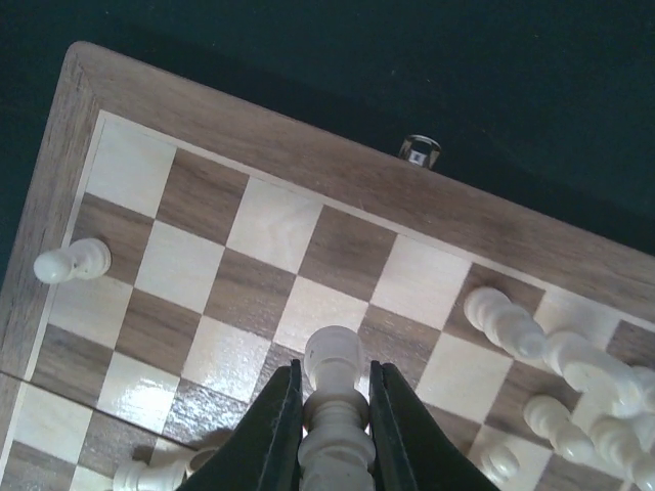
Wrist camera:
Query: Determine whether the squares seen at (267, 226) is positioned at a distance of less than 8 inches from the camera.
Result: Yep.
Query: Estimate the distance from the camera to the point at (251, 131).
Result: About 6.0 inches.
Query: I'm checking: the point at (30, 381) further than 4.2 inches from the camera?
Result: Yep.
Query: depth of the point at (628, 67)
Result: About 6.4 inches.
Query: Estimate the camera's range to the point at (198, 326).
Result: About 6.5 inches.
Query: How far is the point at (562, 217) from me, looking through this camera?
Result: About 6.8 inches.
